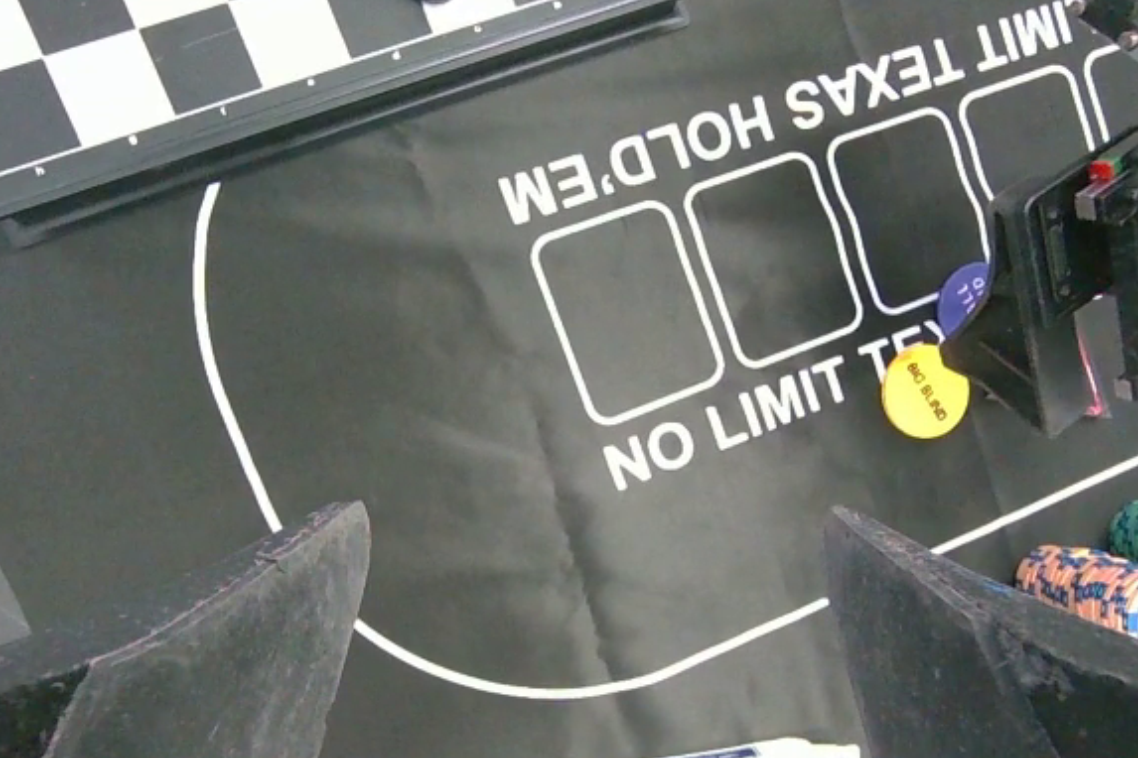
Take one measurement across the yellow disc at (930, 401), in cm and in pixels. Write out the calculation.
Actual size ~ 4.9 cm
Edges: (892, 361), (955, 428)
Apparent size = sqrt((955 - 892)**2 + (428 - 361)**2) = 92 px
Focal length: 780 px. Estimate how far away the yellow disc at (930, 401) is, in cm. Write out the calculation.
Depth = focal length * actual size / apparent size = 780 * 4.9 / 92 = 41.5 cm
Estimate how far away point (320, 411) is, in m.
0.349
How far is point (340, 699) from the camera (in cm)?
35.5
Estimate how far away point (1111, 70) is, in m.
0.414
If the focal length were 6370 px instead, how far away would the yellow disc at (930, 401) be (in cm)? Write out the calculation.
Depth = focal length * actual size / apparent size = 6370 * 4.9 / 92 = 339.3 cm
